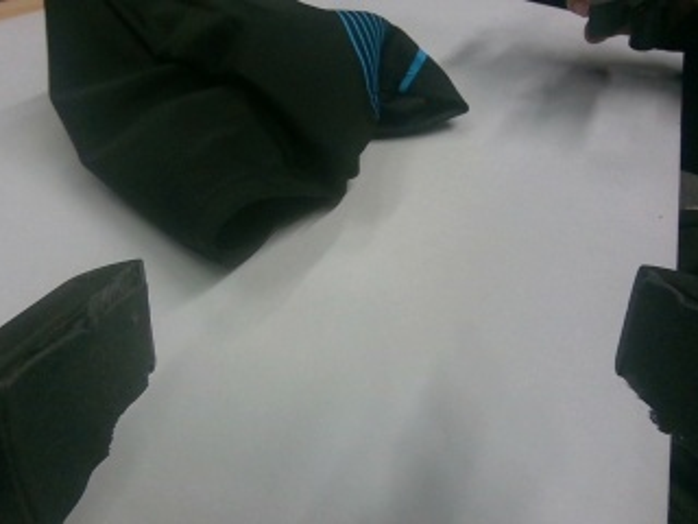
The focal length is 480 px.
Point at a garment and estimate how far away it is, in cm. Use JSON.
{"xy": [217, 121], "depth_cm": 21.5}
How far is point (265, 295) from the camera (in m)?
0.20
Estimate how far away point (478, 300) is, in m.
0.21
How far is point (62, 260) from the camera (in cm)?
20.6
